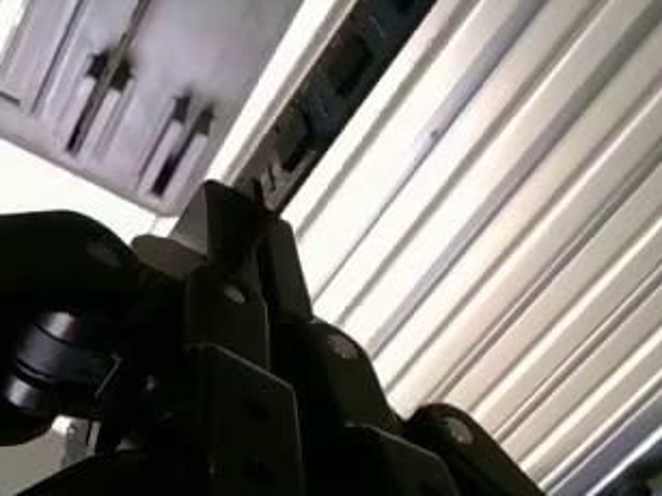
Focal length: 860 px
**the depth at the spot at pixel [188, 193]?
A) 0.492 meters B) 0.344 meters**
B) 0.344 meters

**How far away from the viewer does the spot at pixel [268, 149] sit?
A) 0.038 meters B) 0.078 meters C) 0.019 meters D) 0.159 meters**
D) 0.159 meters

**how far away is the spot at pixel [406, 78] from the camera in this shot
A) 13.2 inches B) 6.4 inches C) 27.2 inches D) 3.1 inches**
A) 13.2 inches

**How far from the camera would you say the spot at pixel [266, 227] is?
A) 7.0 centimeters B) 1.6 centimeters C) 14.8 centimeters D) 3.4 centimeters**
C) 14.8 centimeters

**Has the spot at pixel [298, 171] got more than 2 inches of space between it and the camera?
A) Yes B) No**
A) Yes

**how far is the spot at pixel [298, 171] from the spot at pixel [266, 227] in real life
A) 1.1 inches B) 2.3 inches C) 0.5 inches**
C) 0.5 inches

